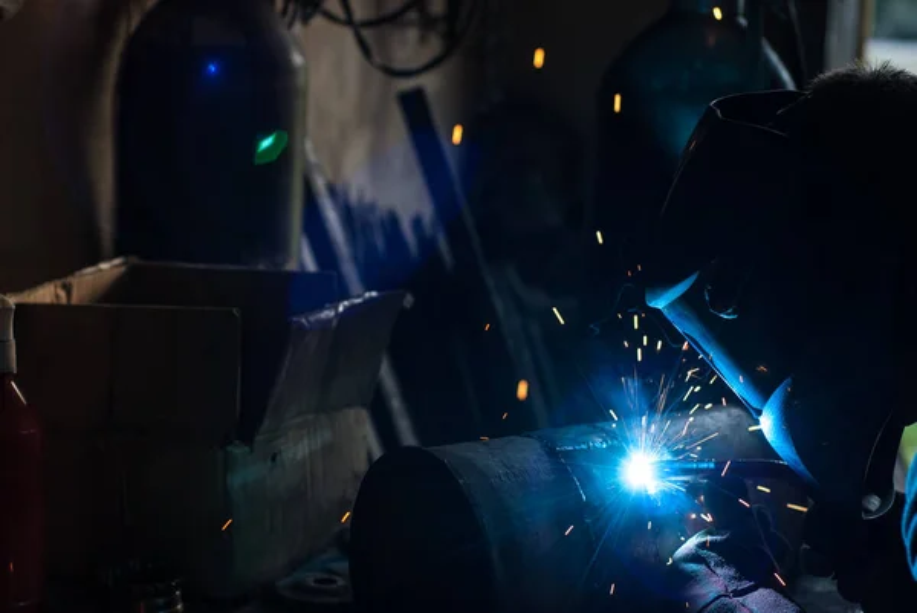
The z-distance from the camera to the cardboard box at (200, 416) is 135 cm.
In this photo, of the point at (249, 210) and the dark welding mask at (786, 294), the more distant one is the point at (249, 210).
